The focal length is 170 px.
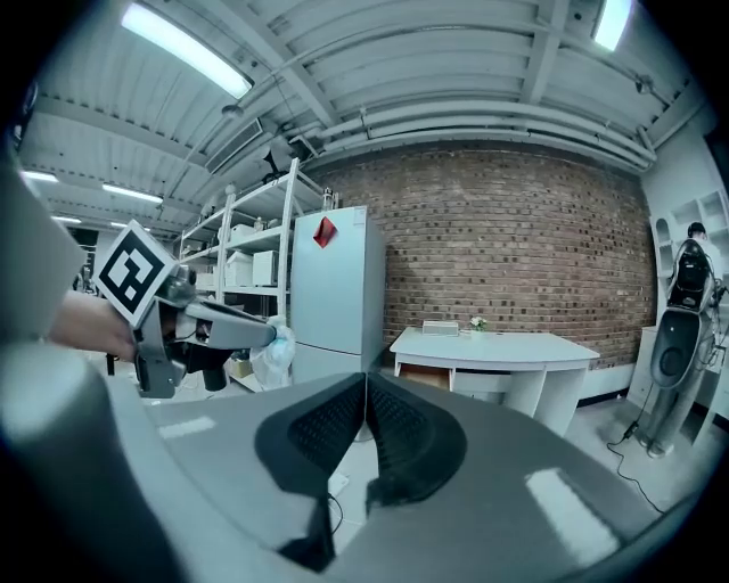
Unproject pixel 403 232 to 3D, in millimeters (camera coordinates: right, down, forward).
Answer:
(316, -487, 1439)

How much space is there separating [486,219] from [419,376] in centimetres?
130.3

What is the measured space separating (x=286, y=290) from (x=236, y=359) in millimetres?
1003

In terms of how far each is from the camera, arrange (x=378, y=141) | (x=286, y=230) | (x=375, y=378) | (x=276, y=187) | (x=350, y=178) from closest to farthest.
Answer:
(x=375, y=378) → (x=286, y=230) → (x=276, y=187) → (x=378, y=141) → (x=350, y=178)

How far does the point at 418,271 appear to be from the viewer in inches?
54.84

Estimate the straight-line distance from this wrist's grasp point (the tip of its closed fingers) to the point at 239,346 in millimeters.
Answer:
141

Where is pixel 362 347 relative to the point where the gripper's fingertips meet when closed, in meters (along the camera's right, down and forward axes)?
(-0.018, 0.278, 0.830)

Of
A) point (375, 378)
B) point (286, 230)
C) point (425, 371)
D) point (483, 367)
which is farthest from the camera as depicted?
point (286, 230)

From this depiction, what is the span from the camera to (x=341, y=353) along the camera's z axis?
946mm

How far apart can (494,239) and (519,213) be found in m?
0.35

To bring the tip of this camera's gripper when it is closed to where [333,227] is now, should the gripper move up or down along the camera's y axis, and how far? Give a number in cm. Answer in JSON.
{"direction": "up", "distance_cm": 41.3}

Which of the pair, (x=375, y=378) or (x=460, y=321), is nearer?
(x=375, y=378)

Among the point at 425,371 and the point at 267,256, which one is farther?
the point at 267,256

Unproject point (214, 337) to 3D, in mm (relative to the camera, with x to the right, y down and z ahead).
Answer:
(-153, 49, 136)

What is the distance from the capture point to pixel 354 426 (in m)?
0.09

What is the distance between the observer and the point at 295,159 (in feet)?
3.44

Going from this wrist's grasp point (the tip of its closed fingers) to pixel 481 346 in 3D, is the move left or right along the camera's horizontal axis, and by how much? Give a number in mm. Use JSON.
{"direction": "right", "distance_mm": 654}

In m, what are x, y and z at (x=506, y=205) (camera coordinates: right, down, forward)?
(1.157, -0.695, 1.125)

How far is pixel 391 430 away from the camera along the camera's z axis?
79 mm

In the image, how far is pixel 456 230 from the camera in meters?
1.28

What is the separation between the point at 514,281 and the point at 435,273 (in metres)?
0.65

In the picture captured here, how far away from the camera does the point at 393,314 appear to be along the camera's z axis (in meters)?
1.46

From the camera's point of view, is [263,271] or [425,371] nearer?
[425,371]

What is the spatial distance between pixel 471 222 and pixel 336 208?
4.052ft

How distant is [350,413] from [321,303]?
936 mm

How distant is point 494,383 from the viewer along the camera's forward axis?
1039 mm

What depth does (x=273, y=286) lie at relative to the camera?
1180 mm
